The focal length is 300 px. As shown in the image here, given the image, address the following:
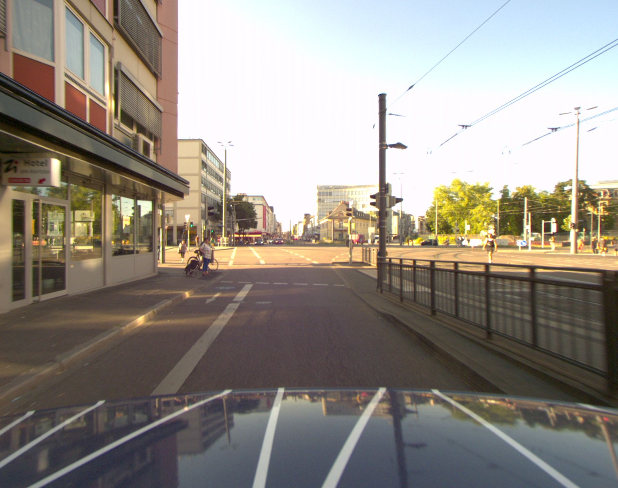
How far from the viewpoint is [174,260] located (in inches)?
844

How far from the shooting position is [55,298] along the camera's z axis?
278 inches

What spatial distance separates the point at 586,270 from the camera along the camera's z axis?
1891 centimetres

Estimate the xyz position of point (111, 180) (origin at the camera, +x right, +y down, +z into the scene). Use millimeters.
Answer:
(-4973, -1586, 7026)

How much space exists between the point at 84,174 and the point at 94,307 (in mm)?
2992

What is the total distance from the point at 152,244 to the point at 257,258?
9545 millimetres

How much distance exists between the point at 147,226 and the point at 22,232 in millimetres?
5900

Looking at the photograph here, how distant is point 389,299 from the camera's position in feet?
24.1

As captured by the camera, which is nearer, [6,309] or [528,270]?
[6,309]

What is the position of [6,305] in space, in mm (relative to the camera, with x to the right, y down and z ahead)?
(-5738, 1163, 5147)

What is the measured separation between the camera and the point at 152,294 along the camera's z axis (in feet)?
26.8

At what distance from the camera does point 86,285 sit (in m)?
7.44

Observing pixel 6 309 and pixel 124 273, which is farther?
pixel 124 273

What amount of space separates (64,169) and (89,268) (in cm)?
303

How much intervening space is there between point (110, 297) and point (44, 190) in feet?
11.9

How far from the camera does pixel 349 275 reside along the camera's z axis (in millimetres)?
13460

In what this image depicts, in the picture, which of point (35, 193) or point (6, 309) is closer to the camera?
point (35, 193)

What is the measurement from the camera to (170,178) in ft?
33.3

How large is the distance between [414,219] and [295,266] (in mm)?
51711

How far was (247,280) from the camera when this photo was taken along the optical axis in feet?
40.0

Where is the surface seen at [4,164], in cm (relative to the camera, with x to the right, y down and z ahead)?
(-573, -149, 506)

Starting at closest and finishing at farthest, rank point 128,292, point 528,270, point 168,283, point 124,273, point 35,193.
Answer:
point 35,193
point 128,292
point 124,273
point 168,283
point 528,270

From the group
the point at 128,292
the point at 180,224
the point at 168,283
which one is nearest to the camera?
the point at 128,292
